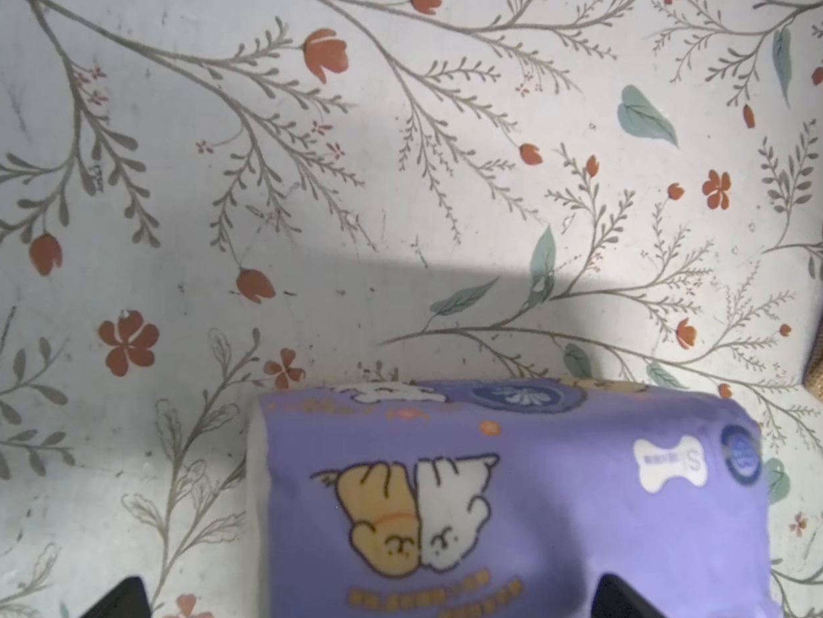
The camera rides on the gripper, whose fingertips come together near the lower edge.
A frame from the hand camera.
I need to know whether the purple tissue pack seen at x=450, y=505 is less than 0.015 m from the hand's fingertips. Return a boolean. false
